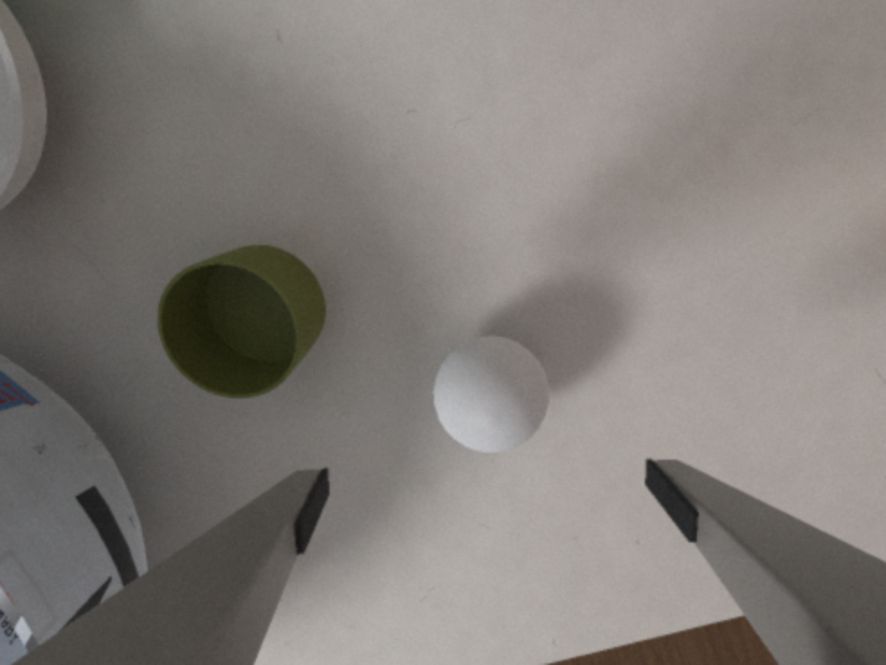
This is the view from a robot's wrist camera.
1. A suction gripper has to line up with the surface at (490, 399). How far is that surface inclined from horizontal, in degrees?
20 deg
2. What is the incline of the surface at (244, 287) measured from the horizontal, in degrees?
0 deg
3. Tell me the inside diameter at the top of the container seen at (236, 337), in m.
0.045 m
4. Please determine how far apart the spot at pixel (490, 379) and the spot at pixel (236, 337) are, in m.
0.102 m
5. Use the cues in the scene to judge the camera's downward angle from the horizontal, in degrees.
71 deg
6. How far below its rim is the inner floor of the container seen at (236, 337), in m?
0.029 m
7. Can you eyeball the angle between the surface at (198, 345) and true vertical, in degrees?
1 deg
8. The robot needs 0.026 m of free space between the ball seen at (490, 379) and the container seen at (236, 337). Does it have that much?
yes
